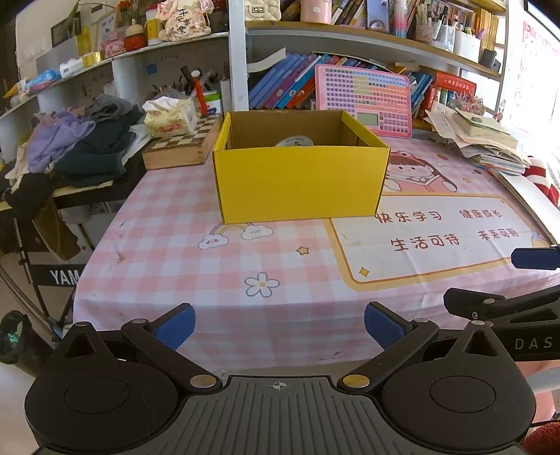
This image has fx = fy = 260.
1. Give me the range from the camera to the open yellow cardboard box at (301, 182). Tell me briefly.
Somewhere near 347 mm.
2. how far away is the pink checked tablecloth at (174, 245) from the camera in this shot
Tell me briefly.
351 mm.
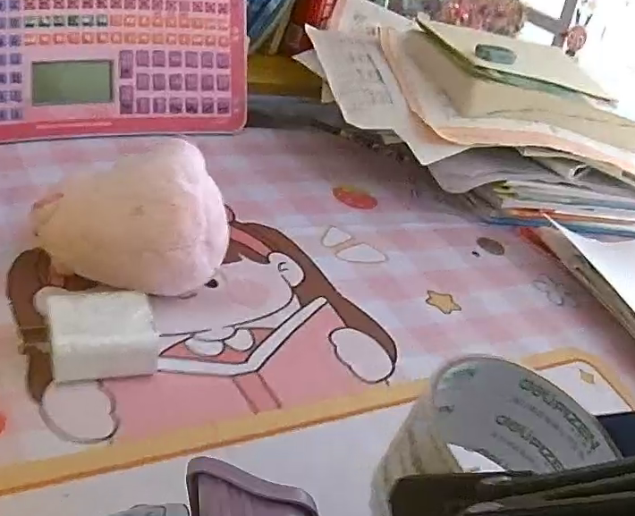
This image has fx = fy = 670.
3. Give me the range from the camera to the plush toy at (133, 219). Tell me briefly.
Somewhere near 332 mm.
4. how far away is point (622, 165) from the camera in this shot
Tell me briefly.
554 mm.
